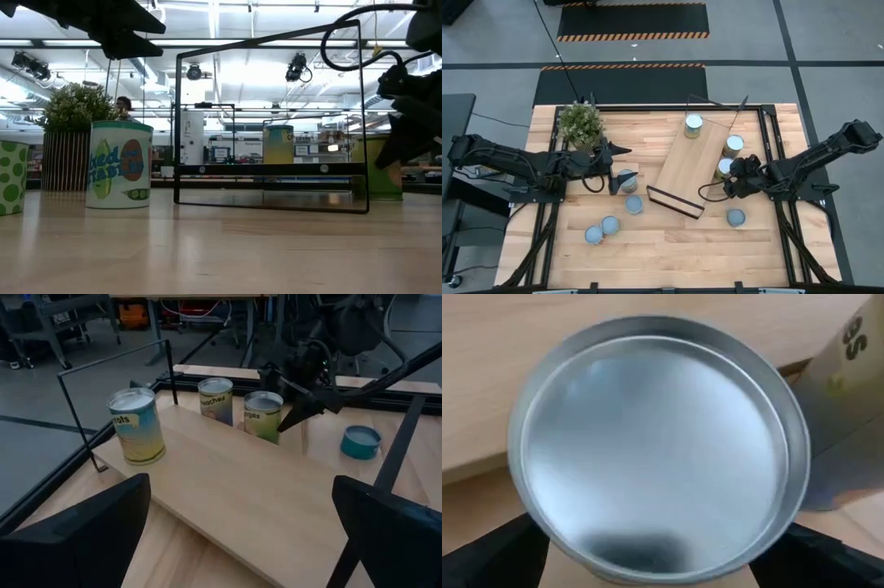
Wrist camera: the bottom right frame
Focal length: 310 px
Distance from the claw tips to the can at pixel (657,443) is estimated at 3.7cm.
